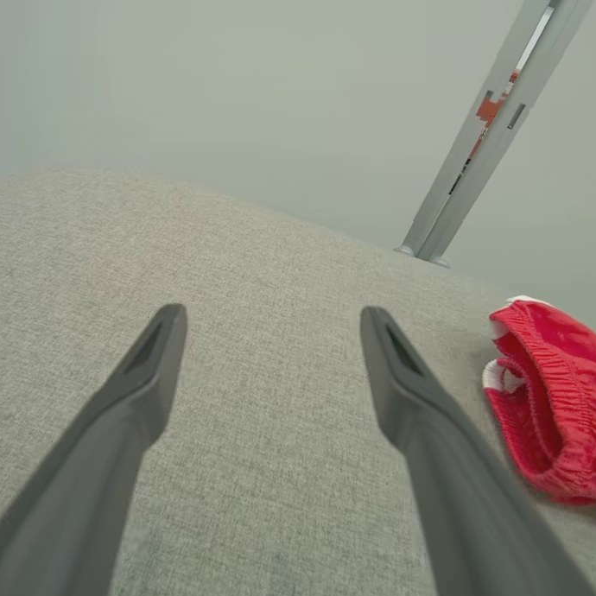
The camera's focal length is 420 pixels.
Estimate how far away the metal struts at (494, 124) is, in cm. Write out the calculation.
Real size ≈ 7.4 cm
Edge pixels: (471, 112), (515, 136)
Apparent size = √((515 − 471)² + (136 − 112)²) = 50 px
Depth = focal length × real size ÷ apparent size = 420 × 7.4 ÷ 50 = 62.2 cm
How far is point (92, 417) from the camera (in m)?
0.072
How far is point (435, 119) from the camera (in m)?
0.611
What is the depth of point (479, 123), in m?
0.605
